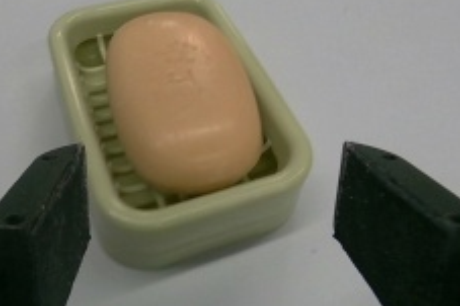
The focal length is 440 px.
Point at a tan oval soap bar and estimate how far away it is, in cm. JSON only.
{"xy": [183, 98], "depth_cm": 16.4}
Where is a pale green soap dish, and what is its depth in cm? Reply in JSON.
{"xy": [159, 230], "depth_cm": 14.7}
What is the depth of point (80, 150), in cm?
10.1
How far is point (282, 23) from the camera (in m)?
0.257
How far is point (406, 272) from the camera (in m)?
0.078
